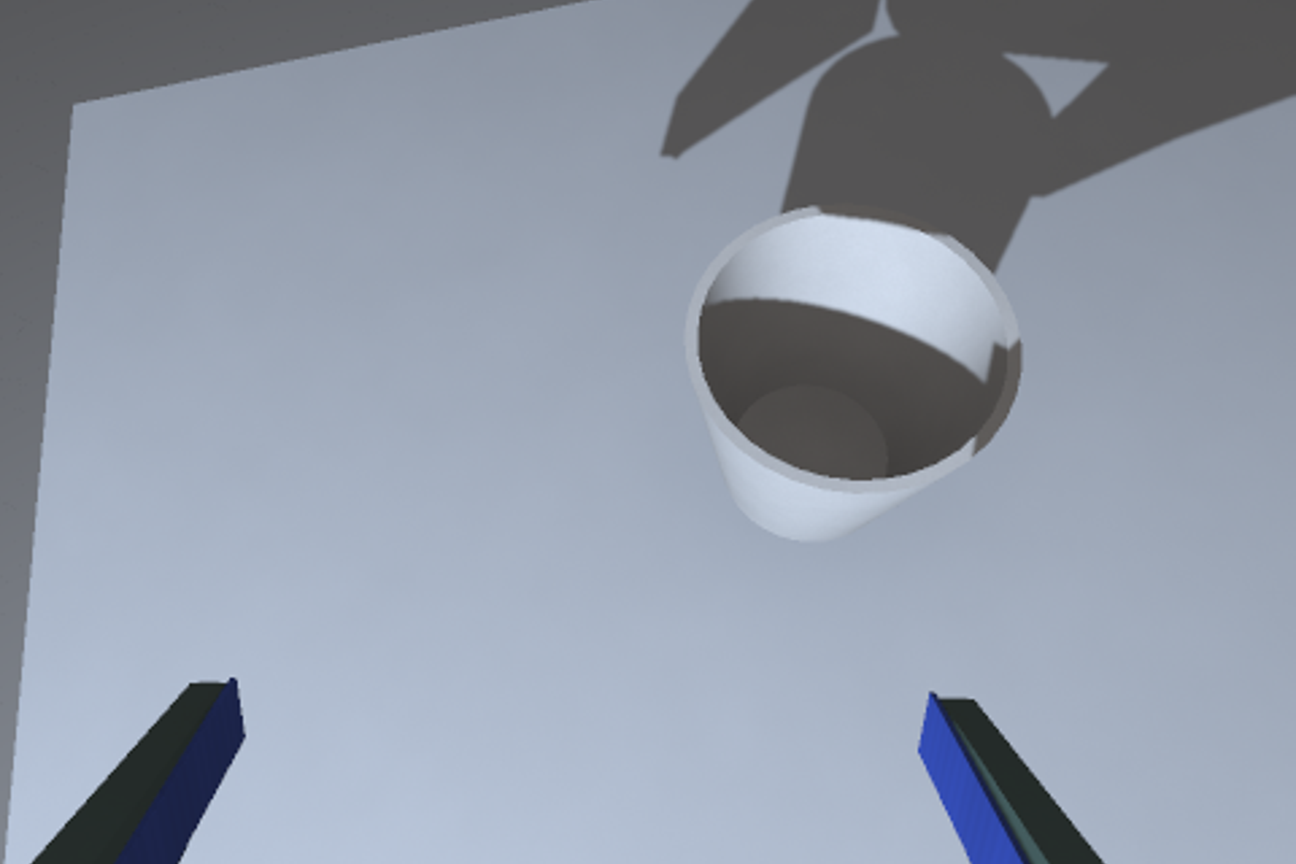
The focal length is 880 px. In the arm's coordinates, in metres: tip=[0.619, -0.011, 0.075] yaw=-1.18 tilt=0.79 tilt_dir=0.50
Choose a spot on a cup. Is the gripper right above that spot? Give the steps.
Cup: at (846, 365)
Spot straight below the gripper: (629, 758)
Gap right in the picture ≈ 0.065 m
Gap up in the picture ≈ 0.111 m
Picture right, in the arm's axes = (cos(yaw), sin(yaw)) = (cos(-1.18), sin(-1.18)) = (0.381, -0.925)
Picture up, in the arm's axes = (-sin(yaw), cos(yaw)) = (0.925, 0.381)
Move = gap right × picture right + gap up × picture up = 0.065 × (0.381, -0.925) + 0.111 × (0.925, 0.381) = (0.127, -0.018) m
Goal = tip + move = (0.619, -0.011) + (0.127, -0.018) = (0.746, -0.029) m
Distance to move = √(0.127² + (-0.018)²) = 0.128 m
Lined up (within 0.02 m)? 0.128 ≥ 0.02, so no
